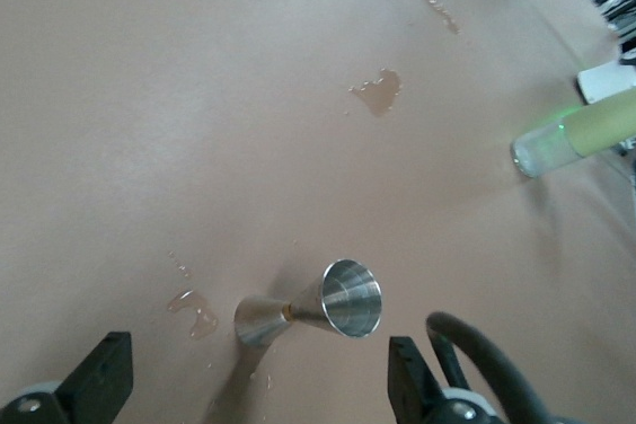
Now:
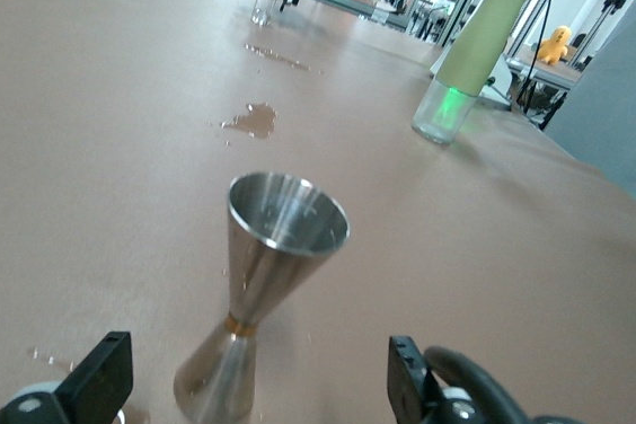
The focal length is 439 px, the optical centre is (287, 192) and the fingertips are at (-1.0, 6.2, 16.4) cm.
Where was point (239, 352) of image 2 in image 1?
[282, 324]
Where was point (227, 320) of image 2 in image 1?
[284, 305]
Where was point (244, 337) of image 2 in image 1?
[288, 321]
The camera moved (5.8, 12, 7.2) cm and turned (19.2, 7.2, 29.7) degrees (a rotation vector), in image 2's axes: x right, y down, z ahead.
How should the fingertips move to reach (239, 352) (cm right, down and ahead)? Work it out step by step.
Same point in image 1: (282, 324)
Lens distortion: small
With the camera's turn undone = (282, 324) rotated by (-19.2, -7.2, -29.7) degrees = (343, 499)
Parallax in y = 499 - 352 = 147 px
Pixels from centre = 499 - 192 = 307 px
Depth = (focal length · move down - pixels from centre · move ahead) / parallax = (439 · 12 - 307 · 7.2) / 147 = (5268 - 2210.4) / 147 = 3057.6 / 147 = 20.8 cm
Right of the camera = (x - centre x) · depth / focal length = (239 - 287) · 20.8 / 439 = -2.3 cm
Down from the camera = (y - centre y) · depth / focal length = (352 - 192) · 20.8 / 439 = 7.6 cm
Offset = (right, down, depth) - fingertips = (-2.3, 7.6, 20.8) - (-1.0, 6.2, 16.4) = (-1.3, 1.4, 4.4) cm
If I closed now, would that point be between the fingertips? no
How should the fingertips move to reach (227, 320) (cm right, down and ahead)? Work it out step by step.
Same point in image 1: (284, 305)
Lens distortion: small
With the camera's turn undone = (284, 305) rotated by (-19.2, -7.2, -29.7) degrees = (333, 475)
Parallax in y = 475 - 320 = 155 px
Pixels from centre = 475 - 192 = 283 px
Depth = (focal length · move down - pixels from centre · move ahead) / parallax = (439 · 12 - 283 · 7.2) / 155 = (5268 - 2037.6) / 155 = 3230.4 / 155 = 20.8 cm
Right of the camera = (x - centre x) · depth / focal length = (227 - 287) · 20.8 / 439 = -2.8 cm
Down from the camera = (y - centre y) · depth / focal length = (320 - 192) · 20.8 / 439 = 6.1 cm
Offset = (right, down, depth) - fingertips = (-2.8, 6.1, 20.8) - (-1.0, 6.2, 16.4) = (-1.8, -0.1, 4.4) cm
If I closed now, would that point be between the fingertips? no
